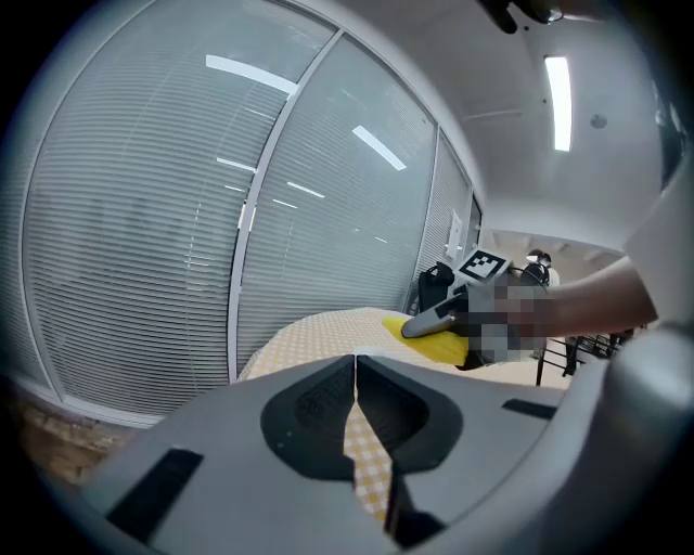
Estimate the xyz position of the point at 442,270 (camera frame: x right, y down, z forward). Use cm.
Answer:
(67.1, -4.6, 106.5)

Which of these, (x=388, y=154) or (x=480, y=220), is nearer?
(x=388, y=154)

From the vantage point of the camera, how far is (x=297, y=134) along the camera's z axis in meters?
0.51

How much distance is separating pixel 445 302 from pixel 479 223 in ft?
10.27

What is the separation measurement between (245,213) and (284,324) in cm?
46.3

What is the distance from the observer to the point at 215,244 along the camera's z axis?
44.5 cm

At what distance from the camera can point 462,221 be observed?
160.6 centimetres

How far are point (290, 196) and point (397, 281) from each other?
81.4cm

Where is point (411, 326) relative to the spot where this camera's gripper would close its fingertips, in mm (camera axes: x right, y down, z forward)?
(84, 19, 115)

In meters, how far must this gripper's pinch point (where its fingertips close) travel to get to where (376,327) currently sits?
0.49

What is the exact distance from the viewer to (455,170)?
1347 mm

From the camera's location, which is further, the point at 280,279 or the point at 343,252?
the point at 343,252

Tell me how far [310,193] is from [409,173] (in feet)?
2.33

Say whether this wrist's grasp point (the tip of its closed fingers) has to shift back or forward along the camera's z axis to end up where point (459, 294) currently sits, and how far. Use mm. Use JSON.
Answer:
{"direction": "forward", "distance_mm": 94}

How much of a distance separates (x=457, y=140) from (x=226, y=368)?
2.63 meters

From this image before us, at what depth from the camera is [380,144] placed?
739 mm

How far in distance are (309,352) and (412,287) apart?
101.2 cm

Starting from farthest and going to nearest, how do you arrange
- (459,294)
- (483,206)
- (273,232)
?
(483,206) > (273,232) > (459,294)

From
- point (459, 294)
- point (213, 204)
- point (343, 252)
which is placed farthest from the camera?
point (343, 252)

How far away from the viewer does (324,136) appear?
1.860 feet

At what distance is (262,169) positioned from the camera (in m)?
0.47

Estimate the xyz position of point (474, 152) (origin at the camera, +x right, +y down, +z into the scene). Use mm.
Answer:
(1787, -1771, 1634)

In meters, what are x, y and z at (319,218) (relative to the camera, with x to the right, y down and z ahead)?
(-0.120, -0.244, 0.652)

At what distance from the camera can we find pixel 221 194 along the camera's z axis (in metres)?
0.42

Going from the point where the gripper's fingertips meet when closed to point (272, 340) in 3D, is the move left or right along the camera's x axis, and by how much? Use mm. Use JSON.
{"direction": "left", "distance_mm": 182}

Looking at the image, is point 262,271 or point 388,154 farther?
point 388,154

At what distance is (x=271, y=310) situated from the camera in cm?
61.4
